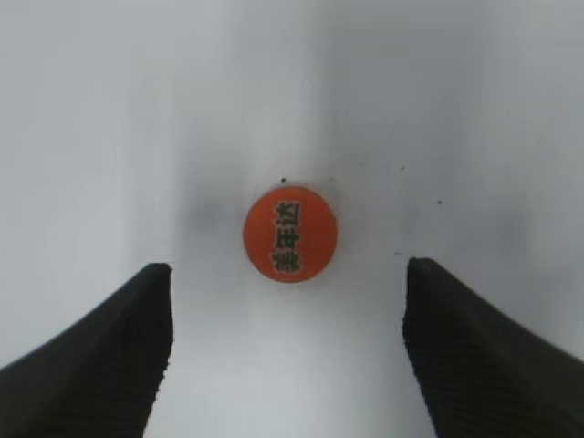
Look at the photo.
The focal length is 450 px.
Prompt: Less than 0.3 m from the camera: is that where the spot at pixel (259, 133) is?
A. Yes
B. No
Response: A

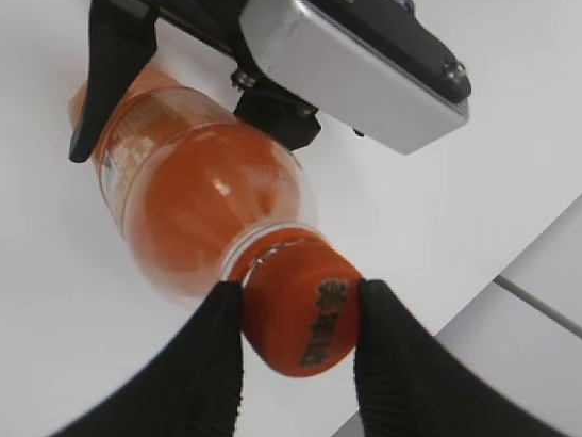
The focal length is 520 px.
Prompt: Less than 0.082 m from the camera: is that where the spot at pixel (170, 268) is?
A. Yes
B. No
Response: B

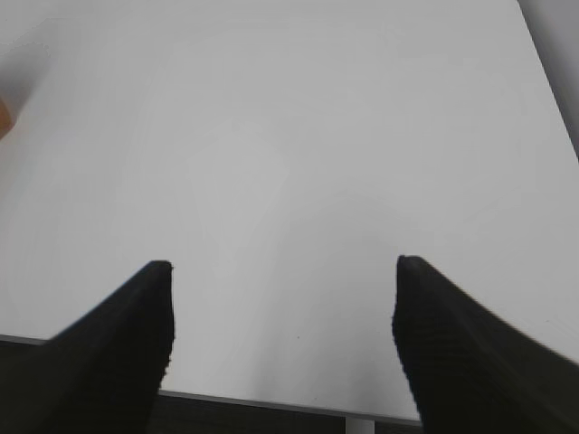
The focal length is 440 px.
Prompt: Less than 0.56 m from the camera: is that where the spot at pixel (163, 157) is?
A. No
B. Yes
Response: B

